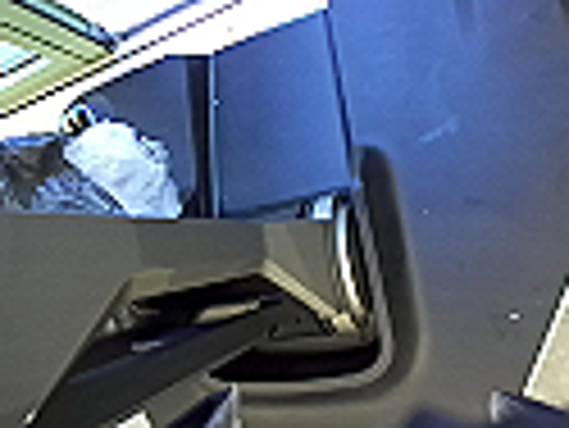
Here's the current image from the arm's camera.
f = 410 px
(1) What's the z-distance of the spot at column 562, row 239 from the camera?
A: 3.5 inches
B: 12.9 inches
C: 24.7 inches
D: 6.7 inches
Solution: B: 12.9 inches
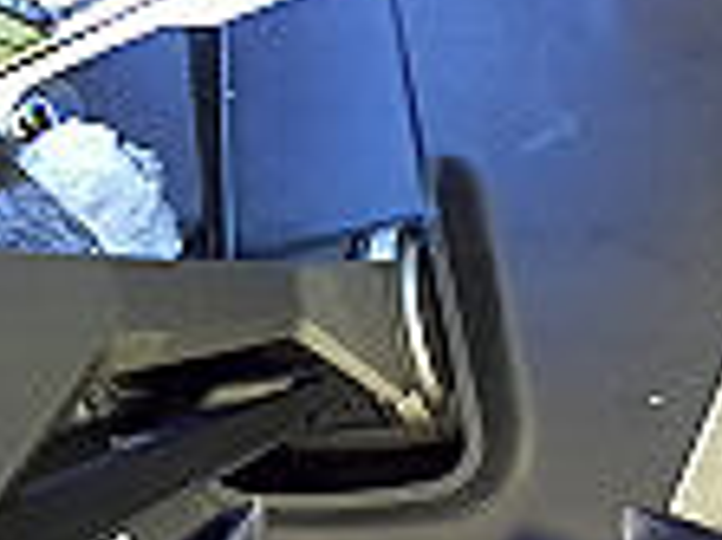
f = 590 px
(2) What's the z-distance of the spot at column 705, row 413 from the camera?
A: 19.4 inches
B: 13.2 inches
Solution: B: 13.2 inches
